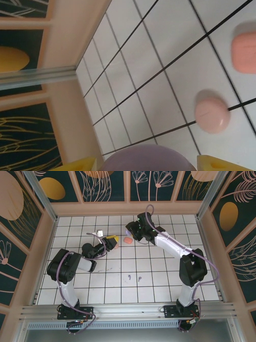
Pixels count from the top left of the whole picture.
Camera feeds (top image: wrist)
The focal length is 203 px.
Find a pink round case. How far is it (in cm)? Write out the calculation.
Pixel: (211, 115)
Edges: (203, 98), (220, 132)
Apparent size = √((220 - 203)² + (132 - 98)²) = 38 px
Actual size ≈ 4.8 cm
Distance = focal length · actual size / apparent size = 203 · 4.8 / 38 = 25.6 cm
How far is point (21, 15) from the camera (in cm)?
43.4
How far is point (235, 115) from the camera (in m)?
0.255
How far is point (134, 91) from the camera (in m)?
0.428
